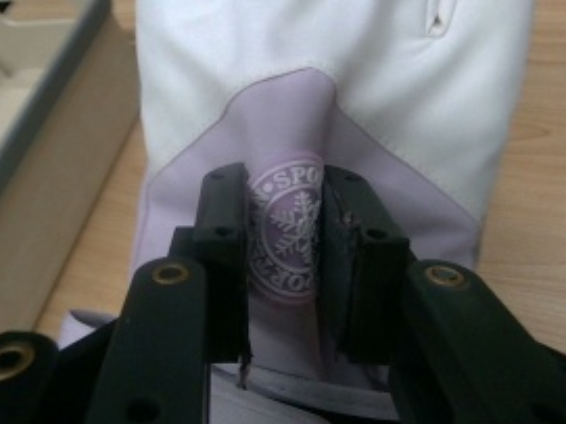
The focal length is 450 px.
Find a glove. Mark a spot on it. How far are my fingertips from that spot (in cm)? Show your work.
Where the fingertips would meet: at (270, 218), depth ≈ 11.2 cm
Glove: at (333, 44), depth ≈ 10.4 cm
Ahead = object depth - fingertip depth = 10.4 - 11.2 = -0.8 cm
Right of the fingertips ≈ 1.4 cm
Down from the fingertips ≈ -4.0 cm
Distance = √(ahead² + right² + down²) = √((-0.8)² + 1.4² + (-4.0)²) = 4.3 cm
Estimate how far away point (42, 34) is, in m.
0.35
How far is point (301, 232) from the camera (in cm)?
9.4
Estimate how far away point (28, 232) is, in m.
0.25
